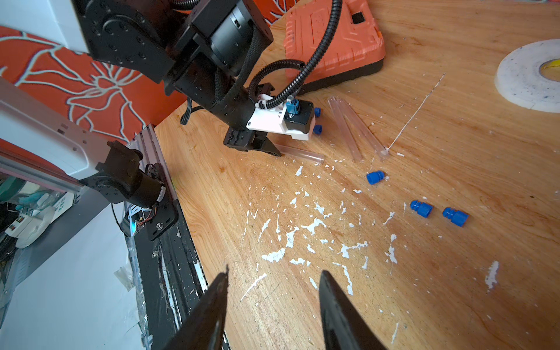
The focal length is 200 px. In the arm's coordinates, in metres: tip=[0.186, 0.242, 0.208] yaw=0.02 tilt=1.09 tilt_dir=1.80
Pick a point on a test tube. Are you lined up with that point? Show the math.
Test tube: at (333, 103)
Where the gripper would land if it went straight down: (330, 300)
Offset right in the image ≈ 0.053 m
Offset up in the image ≈ 0.309 m
Image right, in the arm's axes = (cos(yaw), sin(yaw)) = (cos(0.02), sin(0.02)) = (1.000, 0.020)
Image up, in the arm's axes = (-sin(yaw), cos(yaw)) = (-0.020, 1.000)
Move = offset right · image right + offset up · image up = 0.053 · (1.000, 0.020) + 0.309 · (-0.020, 1.000) = (0.047, 0.310) m
Goal = tip + move = (0.186, 0.242) + (0.047, 0.310) = (0.233, 0.552) m
Length of the move = √(0.047² + 0.310²) = 0.314 m
Lined up (within 0.02 m)? 0.314 ≥ 0.02, so no
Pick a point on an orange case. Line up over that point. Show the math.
Orange case: at (353, 59)
Where the gripper would land if it went straight down: (330, 300)
Offset right in the image ≈ 0.102 m
Offset up in the image ≈ 0.360 m
Image right, in the arm's axes = (cos(yaw), sin(yaw)) = (cos(0.02), sin(0.02)) = (1.000, 0.020)
Image up, in the arm's axes = (-sin(yaw), cos(yaw)) = (-0.020, 1.000)
Move = offset right · image right + offset up · image up = 0.102 · (1.000, 0.020) + 0.360 · (-0.020, 1.000) = (0.095, 0.362) m
Goal = tip + move = (0.186, 0.242) + (0.095, 0.362) = (0.281, 0.604) m
Length of the move = √(0.095² + 0.362²) = 0.374 m
Already lined up (within 0.02 m)? 0.374 ≥ 0.02, so no
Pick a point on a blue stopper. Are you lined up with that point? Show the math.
Blue stopper: at (458, 216)
Where the gripper would land if it went straight down: (330, 300)
Offset right in the image ≈ 0.160 m
Offset up in the image ≈ 0.077 m
Image right, in the arm's axes = (cos(yaw), sin(yaw)) = (cos(0.02), sin(0.02)) = (1.000, 0.020)
Image up, in the arm's axes = (-sin(yaw), cos(yaw)) = (-0.020, 1.000)
Move = offset right · image right + offset up · image up = 0.160 · (1.000, 0.020) + 0.077 · (-0.020, 1.000) = (0.158, 0.080) m
Goal = tip + move = (0.186, 0.242) + (0.158, 0.080) = (0.344, 0.322) m
Length of the move = √(0.158² + 0.080²) = 0.177 m
Lined up (within 0.02 m)? 0.177 ≥ 0.02, so no
